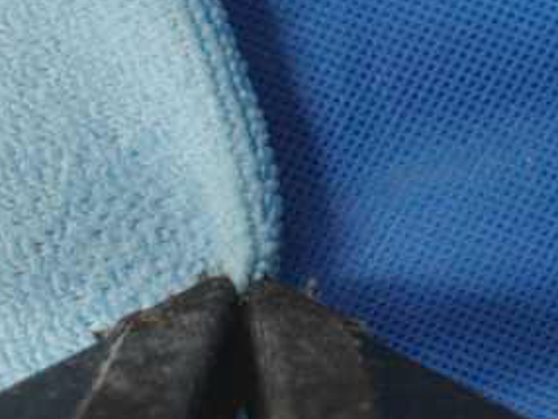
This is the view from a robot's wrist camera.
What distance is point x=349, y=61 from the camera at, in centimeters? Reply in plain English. The depth is 16.9 centimeters.
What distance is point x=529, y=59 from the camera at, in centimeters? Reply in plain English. The depth is 16.9 centimeters.
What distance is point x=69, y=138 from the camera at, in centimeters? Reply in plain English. The depth is 15.9 centimeters.
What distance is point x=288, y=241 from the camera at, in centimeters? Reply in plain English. The depth is 16.9 centimeters.
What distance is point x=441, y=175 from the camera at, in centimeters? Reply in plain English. The depth is 17.1 centimeters.
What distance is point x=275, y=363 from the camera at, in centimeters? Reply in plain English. The depth is 11.7 centimeters.
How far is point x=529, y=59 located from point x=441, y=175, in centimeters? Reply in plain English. 1.9 centimeters
